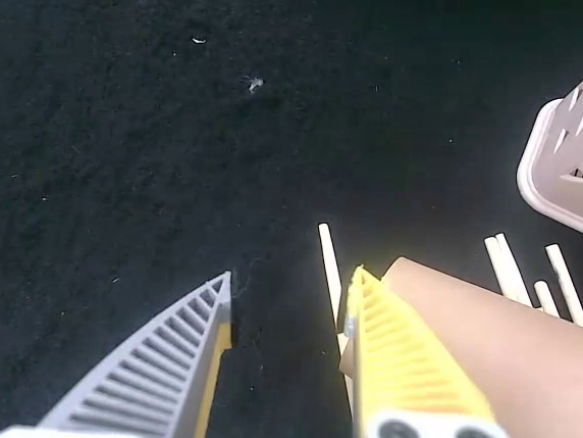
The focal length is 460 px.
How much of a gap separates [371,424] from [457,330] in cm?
9.2

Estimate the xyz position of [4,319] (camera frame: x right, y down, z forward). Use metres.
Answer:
(-0.126, 0.044, 0.203)

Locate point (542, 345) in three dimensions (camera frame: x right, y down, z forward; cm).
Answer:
(8.1, 4.1, 15.2)

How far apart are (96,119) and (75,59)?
4.0cm

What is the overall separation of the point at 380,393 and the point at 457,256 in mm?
147

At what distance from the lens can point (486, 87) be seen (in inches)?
10.16

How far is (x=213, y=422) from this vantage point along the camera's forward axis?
0.638 feet

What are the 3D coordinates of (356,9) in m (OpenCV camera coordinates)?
(0.038, -0.121, 0.271)

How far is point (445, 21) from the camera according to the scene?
272 mm

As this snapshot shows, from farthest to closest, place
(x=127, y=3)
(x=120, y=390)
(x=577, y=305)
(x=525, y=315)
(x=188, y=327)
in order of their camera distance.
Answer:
(x=127, y=3) > (x=577, y=305) > (x=525, y=315) > (x=188, y=327) > (x=120, y=390)

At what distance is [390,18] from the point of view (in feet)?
0.886

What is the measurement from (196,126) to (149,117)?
0.97 inches

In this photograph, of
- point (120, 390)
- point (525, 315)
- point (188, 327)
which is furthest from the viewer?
point (525, 315)

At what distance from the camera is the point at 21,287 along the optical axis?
0.681 ft

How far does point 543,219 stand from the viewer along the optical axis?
23.4 centimetres

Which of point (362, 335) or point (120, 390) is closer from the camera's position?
point (120, 390)

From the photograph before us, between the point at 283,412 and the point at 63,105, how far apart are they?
0.612ft

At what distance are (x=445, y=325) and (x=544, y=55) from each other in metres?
0.190

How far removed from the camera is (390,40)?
0.265m

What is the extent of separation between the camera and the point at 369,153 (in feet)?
0.791

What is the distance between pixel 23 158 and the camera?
0.229 m

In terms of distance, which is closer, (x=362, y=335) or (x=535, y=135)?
(x=362, y=335)
